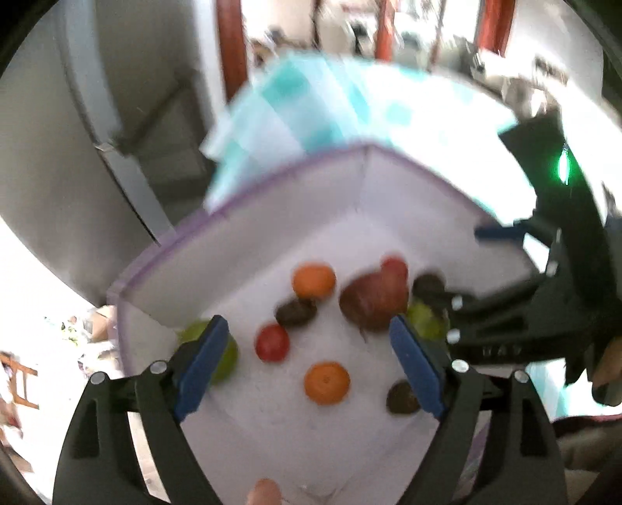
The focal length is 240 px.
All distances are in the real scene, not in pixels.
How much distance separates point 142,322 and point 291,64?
0.314 m

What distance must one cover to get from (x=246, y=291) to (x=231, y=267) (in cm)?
3.8

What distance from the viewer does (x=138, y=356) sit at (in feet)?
0.436

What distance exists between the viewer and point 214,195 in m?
0.239

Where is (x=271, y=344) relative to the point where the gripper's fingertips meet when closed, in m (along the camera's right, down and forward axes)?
(-0.035, 0.047, 0.080)

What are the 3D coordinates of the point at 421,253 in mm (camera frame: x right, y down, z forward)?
(148, -4, 292)

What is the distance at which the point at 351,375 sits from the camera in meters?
0.219

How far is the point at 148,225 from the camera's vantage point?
47.6cm

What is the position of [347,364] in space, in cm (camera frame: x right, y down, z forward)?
(3.8, 11.1, 22.5)

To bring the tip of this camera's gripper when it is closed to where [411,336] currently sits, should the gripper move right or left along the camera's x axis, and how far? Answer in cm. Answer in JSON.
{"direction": "right", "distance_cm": 4.1}

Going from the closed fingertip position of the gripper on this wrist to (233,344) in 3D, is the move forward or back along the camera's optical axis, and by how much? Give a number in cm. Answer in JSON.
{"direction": "forward", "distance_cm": 8.1}

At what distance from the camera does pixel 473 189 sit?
39.5 centimetres

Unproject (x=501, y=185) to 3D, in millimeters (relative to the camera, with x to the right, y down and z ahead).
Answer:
(424, -156, 386)

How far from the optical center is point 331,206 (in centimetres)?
30.8

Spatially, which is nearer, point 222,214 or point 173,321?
point 222,214

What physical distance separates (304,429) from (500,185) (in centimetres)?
57.0

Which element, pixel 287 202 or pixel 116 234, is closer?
pixel 287 202

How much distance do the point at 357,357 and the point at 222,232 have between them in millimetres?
181

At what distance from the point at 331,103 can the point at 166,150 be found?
0.463 metres

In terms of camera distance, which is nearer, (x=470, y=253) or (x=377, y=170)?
(x=470, y=253)

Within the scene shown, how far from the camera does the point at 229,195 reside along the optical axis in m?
0.193

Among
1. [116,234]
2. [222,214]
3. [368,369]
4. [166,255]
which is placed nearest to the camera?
[166,255]

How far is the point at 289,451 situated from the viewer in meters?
0.174

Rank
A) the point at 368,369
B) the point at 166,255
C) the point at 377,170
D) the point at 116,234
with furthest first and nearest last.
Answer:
the point at 116,234 → the point at 377,170 → the point at 368,369 → the point at 166,255

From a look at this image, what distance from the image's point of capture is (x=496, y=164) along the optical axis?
375mm

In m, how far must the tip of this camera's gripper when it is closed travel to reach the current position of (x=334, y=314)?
0.131

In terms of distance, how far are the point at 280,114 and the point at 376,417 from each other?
34.1 cm
